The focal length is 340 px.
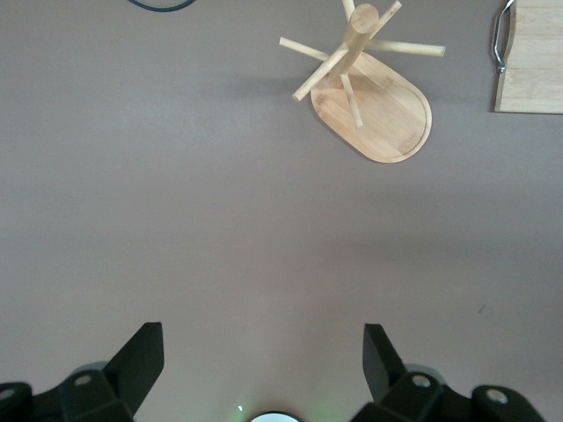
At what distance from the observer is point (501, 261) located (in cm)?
61.8

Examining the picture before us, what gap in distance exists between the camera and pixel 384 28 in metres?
0.558

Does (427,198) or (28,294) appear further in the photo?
(28,294)

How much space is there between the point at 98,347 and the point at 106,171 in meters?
0.364

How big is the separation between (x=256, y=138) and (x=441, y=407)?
548mm

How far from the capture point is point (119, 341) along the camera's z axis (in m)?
0.691

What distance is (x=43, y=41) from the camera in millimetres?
591

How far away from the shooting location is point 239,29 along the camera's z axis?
571mm

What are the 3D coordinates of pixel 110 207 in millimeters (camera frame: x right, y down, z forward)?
(-328, -13, 640)

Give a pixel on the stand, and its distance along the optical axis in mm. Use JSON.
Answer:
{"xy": [370, 89], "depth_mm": 568}

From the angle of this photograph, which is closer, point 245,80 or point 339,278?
point 245,80

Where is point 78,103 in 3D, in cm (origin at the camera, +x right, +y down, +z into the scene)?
(-36.9, -20.0, 60.7)

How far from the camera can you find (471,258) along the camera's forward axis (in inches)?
24.41

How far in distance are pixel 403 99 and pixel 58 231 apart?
0.680 meters

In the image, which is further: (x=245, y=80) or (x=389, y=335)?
(x=389, y=335)

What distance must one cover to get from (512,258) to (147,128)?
0.702 metres

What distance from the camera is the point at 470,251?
61.8 centimetres

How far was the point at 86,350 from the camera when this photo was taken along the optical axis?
2.293 ft
